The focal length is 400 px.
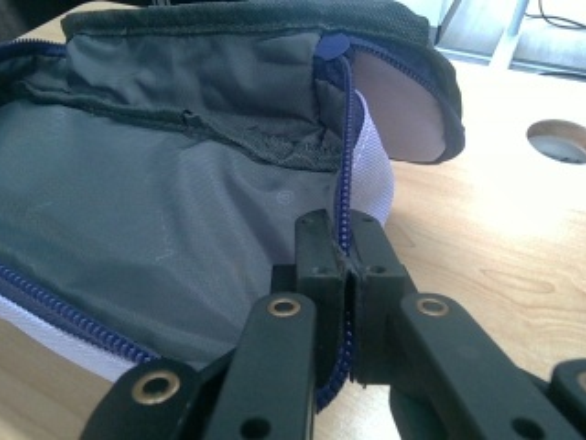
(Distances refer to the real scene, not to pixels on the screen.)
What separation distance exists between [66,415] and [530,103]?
36.5 centimetres

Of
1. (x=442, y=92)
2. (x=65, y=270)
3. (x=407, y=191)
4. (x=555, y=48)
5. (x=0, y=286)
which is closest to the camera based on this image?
(x=0, y=286)

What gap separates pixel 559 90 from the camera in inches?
12.51

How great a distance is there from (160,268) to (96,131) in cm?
9.6

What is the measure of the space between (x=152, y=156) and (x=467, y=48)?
1.684 m

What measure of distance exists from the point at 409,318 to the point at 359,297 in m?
0.012

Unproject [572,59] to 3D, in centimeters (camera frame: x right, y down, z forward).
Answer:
(100.3, -57.6, 140.0)

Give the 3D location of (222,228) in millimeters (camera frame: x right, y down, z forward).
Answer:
(-24, 3, 134)

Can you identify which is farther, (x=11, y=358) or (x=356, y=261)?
(x=11, y=358)

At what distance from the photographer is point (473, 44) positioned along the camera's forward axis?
1.547 metres

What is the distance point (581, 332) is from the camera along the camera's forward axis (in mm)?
189

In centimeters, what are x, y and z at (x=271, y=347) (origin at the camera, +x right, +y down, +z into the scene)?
(-0.3, 1.9, 6.0)

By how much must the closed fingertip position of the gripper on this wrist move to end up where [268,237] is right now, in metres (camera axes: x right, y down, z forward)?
(-0.019, -0.001, 0.016)

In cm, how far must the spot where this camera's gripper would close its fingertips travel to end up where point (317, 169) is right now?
4.7

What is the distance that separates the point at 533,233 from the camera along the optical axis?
0.749 feet

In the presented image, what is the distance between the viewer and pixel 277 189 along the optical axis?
0.478ft

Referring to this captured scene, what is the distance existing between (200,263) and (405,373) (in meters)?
0.074

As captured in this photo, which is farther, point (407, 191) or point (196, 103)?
point (407, 191)

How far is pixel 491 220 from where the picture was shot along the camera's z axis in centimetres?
23.6

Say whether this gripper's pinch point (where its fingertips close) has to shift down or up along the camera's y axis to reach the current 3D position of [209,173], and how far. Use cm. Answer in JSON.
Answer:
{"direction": "up", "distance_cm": 2.5}

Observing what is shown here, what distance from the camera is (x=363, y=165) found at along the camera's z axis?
111 mm

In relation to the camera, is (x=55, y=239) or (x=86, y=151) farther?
(x=86, y=151)

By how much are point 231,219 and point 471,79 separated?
0.288 metres

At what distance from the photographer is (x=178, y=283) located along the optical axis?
4.65 inches

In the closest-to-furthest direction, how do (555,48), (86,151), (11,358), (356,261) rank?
(356,261) < (86,151) < (11,358) < (555,48)

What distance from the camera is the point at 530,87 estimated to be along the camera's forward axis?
323mm

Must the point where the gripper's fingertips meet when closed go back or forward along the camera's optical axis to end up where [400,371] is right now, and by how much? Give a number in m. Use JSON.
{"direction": "back", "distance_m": 0.042}
